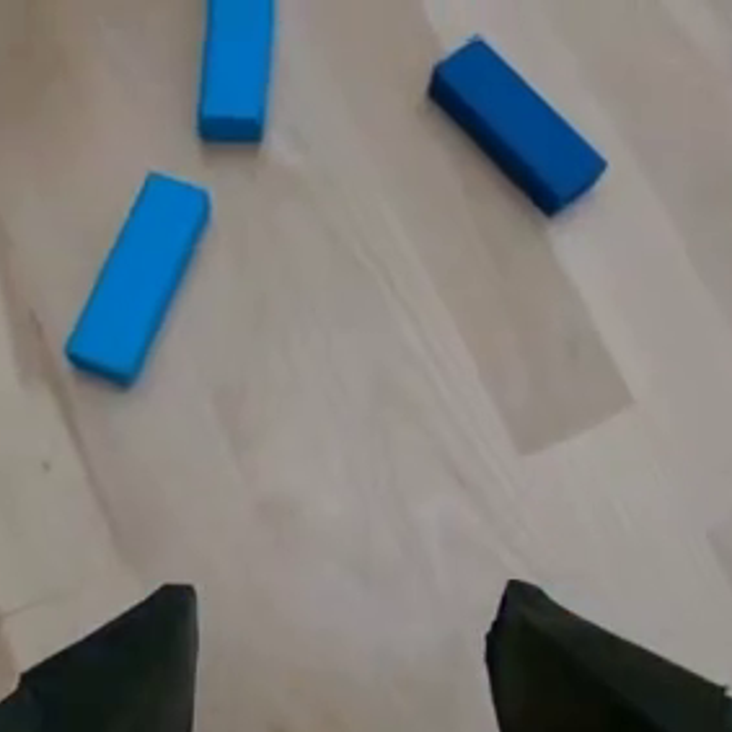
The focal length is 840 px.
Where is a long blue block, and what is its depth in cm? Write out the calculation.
Pixel: (541, 153)
Opposite edges: (448, 60), (581, 193)
Span in the image = sqrt((581 - 448)^2 + (193 - 60)^2) = 188 px
Actual span: about 7.2 cm
Depth = focal length * actual span / span in the image = 840 * 7.2 / 188 = 32.2 cm
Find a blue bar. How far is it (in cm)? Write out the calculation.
Pixel: (117, 327)
Opposite edges: (96, 372), (184, 182)
Span in the image = sqrt((184 - 96)^2 + (372 - 182)^2) = 209 px
Actual span: about 7.8 cm
Depth = focal length * actual span / span in the image = 840 * 7.8 / 209 = 31.3 cm
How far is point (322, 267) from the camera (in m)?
0.311
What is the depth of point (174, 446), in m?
0.295
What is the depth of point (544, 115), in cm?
31.0
